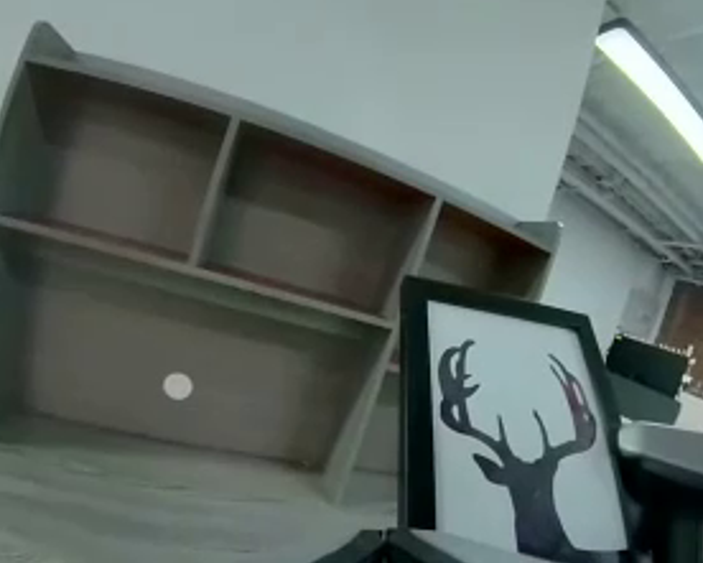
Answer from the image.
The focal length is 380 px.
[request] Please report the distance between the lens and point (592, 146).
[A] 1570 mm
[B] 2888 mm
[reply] B
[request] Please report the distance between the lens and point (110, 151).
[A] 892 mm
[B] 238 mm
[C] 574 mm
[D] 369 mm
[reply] C
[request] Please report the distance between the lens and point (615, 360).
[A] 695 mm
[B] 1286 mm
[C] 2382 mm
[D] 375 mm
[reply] C
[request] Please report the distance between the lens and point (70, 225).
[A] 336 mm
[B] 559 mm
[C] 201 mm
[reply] B
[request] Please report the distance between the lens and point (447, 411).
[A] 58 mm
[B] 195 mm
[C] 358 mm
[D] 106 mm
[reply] B
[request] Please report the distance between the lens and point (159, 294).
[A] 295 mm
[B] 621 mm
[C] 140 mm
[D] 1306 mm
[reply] B
